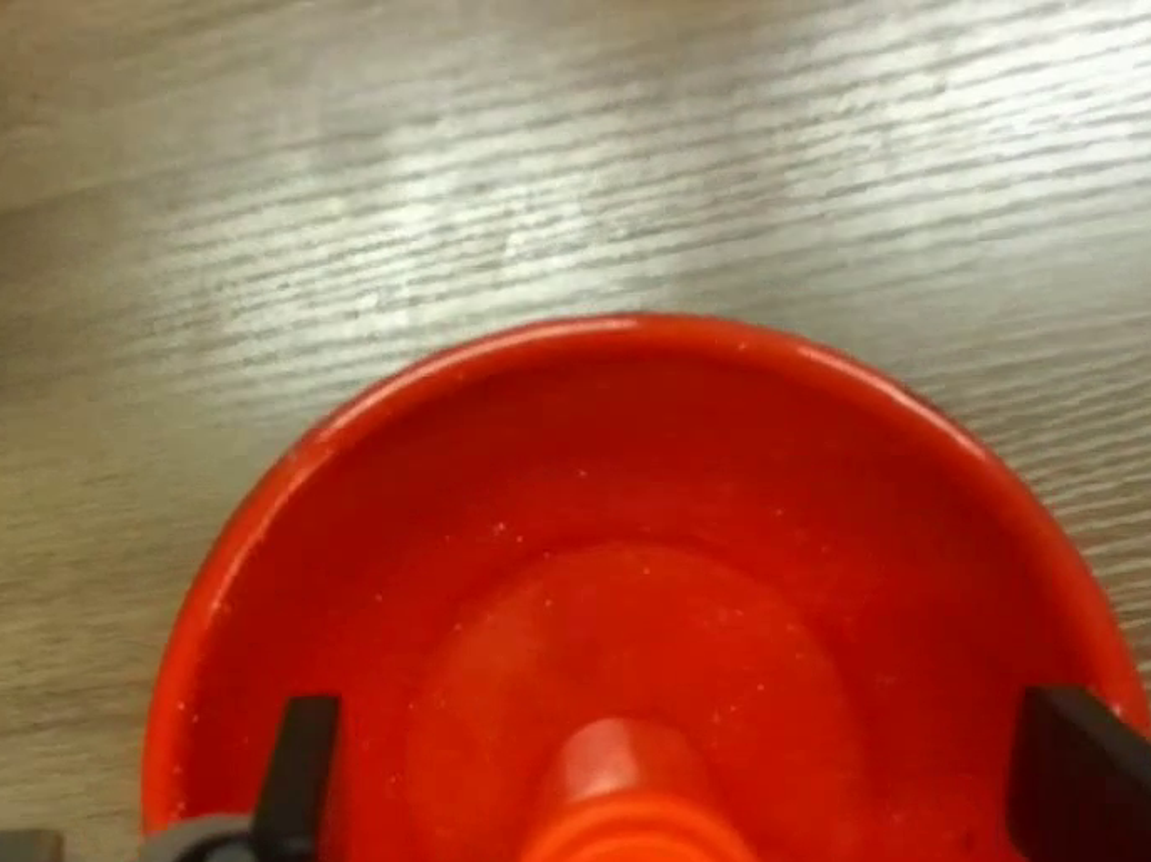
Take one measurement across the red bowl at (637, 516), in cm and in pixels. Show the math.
Actual size ≈ 15.1 cm
Edges: (201, 568), (1148, 721)
Size in pixels = sqrt((1148 - 201)^2 + (721 - 568)^2) = 959 px
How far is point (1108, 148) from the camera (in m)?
0.23
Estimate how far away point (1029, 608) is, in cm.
19.4
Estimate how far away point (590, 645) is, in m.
0.25
